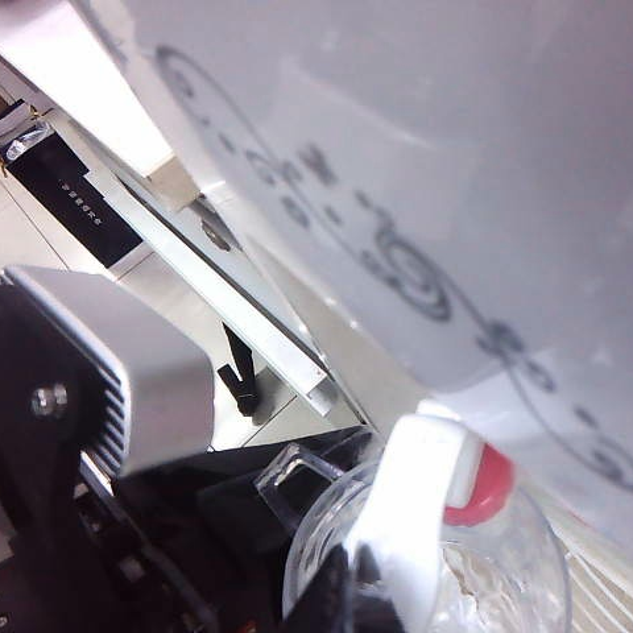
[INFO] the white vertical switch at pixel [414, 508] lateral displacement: 0.01 metres right
